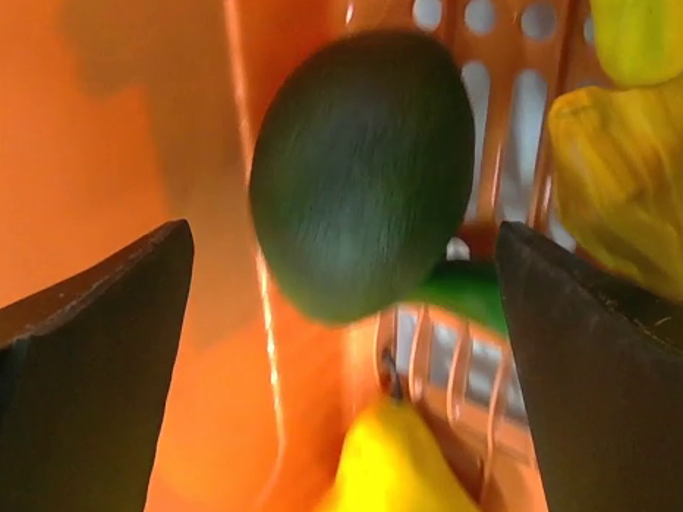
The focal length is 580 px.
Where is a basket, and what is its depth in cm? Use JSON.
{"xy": [43, 91], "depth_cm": 13.6}
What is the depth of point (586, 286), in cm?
9.9
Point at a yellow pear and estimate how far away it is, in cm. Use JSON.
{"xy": [394, 505], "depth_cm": 21.8}
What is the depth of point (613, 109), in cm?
11.1
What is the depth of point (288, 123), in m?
0.141
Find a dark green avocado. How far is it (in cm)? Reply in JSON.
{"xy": [362, 172], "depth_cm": 13.3}
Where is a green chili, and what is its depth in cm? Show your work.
Location: (468, 289)
Edge pixels: (459, 316), (480, 262)
Span in pixels = sqrt((480 - 459)^2 + (316 - 262)^2) = 58 px
Actual span: about 1.8 cm
Distance = focal length * actual span / span in pixels = 580 * 1.8 / 58 = 18.0 cm
